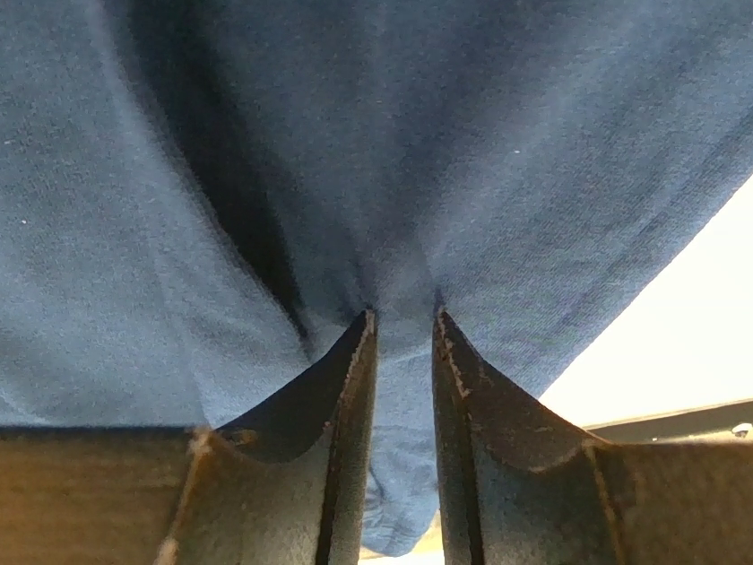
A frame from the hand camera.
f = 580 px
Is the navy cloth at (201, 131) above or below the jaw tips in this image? above
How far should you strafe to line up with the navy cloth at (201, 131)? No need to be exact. 4 centimetres left
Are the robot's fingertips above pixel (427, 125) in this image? no
